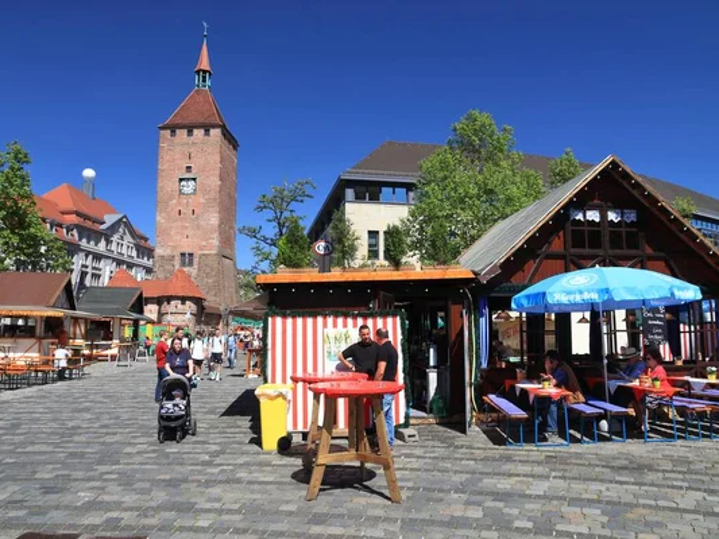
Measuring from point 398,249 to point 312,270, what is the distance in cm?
308

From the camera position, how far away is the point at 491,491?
599 cm

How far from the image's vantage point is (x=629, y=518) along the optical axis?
5155 millimetres

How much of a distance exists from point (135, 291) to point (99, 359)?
7.07 m

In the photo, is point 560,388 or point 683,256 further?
point 683,256

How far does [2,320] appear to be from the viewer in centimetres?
2917

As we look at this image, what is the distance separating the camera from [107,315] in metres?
32.9

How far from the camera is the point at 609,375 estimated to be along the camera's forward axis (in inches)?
419

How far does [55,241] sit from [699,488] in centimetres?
4054

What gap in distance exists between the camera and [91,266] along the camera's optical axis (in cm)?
7383

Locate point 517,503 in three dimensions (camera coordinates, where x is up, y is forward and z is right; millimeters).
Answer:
(-2328, 5572, 1571)

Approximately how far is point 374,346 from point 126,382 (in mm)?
14531

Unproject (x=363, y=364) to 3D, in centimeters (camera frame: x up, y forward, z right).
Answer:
(-132, 777, 6)

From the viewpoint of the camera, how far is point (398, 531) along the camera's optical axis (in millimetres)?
4829

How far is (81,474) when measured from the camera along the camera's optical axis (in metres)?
6.78

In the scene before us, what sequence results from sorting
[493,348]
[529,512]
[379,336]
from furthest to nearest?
[493,348], [379,336], [529,512]

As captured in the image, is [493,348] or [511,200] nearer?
[493,348]

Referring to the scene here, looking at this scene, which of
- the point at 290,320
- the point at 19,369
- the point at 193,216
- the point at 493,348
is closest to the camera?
the point at 290,320

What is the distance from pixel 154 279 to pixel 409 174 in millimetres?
29419

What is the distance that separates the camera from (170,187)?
5938 centimetres

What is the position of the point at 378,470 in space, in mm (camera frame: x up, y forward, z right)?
(-2485, 6899, 233)

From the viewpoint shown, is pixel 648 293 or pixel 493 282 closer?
pixel 648 293

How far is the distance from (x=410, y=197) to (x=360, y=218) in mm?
4356
